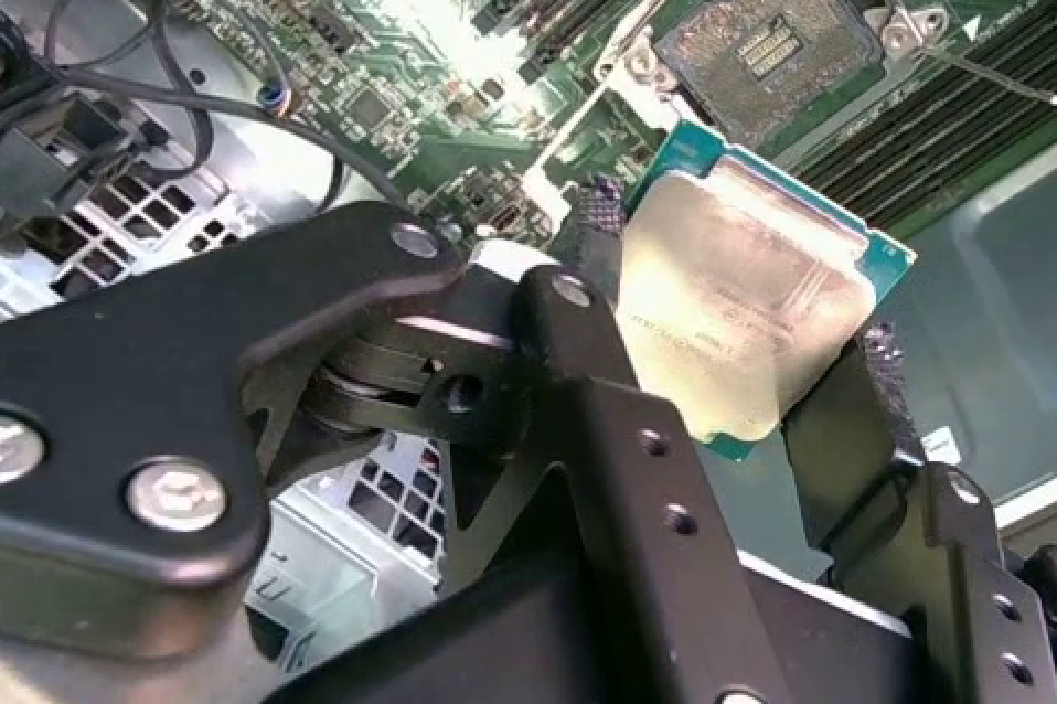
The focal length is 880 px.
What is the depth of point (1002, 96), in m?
0.30
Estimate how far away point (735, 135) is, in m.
0.31
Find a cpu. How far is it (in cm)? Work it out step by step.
Position in the image: (746, 318)
Opposite edges: (622, 229), (833, 362)
Apparent size = √((833 − 622)² + (362 − 229)²) = 249 px
True size ≈ 4.3 cm
Distance = focal length × true size / apparent size = 880 × 4.3 / 249 = 15.2 cm
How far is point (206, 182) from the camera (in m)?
0.34
